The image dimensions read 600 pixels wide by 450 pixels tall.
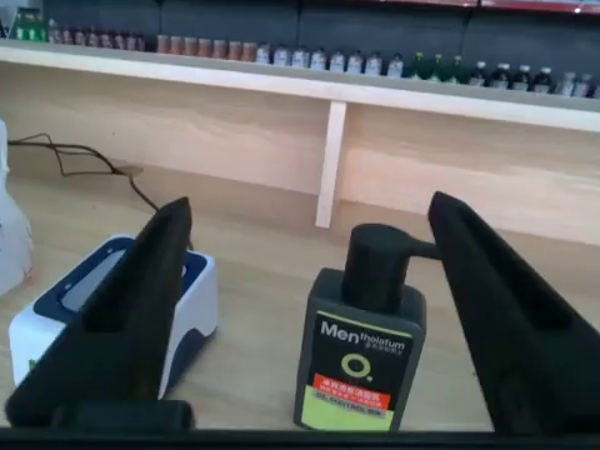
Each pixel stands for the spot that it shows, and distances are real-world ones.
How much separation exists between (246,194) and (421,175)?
0.825ft

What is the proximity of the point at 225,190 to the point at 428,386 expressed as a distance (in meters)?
0.407

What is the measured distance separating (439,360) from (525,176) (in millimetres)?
302

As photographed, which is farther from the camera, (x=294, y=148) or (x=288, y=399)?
(x=294, y=148)

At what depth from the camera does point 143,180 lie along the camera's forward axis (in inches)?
24.46

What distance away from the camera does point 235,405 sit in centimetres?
28.2

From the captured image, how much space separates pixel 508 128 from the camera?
0.499 m

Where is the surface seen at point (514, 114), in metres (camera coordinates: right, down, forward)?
(0.187, -0.097, 0.364)

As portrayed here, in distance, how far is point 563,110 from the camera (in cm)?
34.5

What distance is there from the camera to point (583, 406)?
2.57 inches

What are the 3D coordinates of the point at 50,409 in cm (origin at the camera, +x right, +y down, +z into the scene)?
(-3.9, 2.8, 6.1)

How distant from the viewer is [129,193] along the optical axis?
22.64 inches

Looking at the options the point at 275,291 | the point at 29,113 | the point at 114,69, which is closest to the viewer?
the point at 275,291

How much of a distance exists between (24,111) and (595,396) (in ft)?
2.968

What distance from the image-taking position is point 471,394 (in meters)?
0.314

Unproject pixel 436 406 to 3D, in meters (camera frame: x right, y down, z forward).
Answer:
(0.099, 0.132, 0.300)

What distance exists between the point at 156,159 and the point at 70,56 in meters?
0.198

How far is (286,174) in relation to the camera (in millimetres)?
631

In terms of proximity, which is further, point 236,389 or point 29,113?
point 29,113

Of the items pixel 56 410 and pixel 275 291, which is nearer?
pixel 56 410

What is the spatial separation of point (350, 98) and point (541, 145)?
0.809ft

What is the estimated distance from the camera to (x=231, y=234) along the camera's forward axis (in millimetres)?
497

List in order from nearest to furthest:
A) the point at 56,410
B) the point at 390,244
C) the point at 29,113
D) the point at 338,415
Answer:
the point at 56,410 < the point at 390,244 < the point at 338,415 < the point at 29,113
